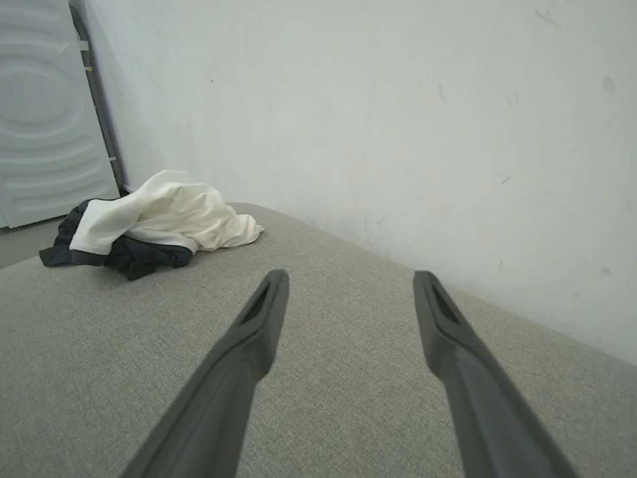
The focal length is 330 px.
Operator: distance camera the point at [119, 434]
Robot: About 0.243 meters from the camera.
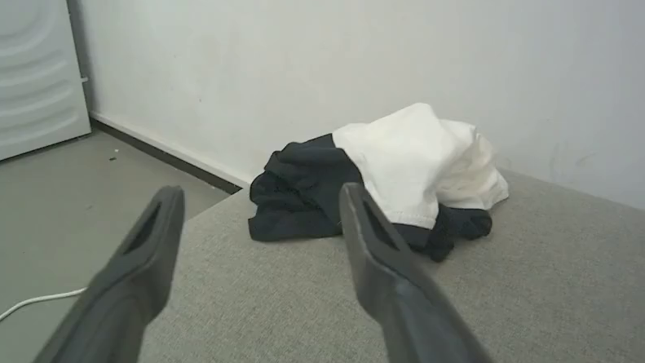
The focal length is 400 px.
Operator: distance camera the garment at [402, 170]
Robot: About 0.337 meters from the camera.
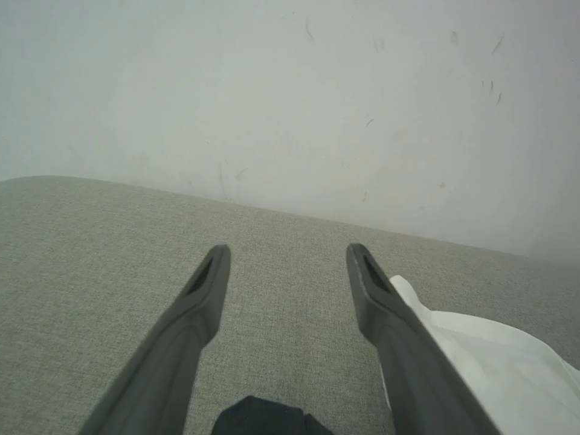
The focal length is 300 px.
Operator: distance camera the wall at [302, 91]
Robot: About 0.463 meters from the camera.
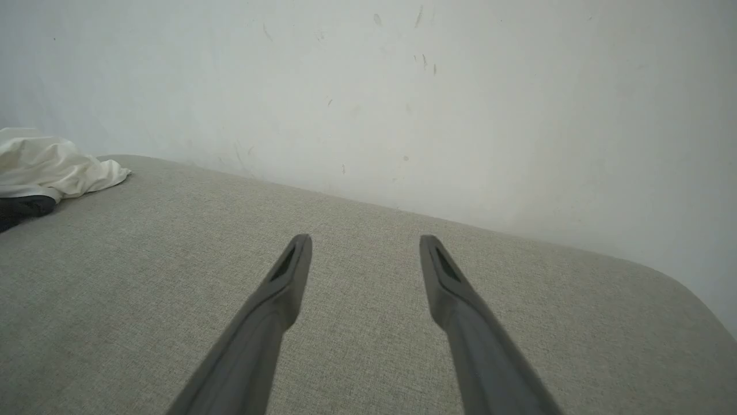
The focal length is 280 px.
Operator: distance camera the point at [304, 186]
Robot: About 0.643 meters from the camera.
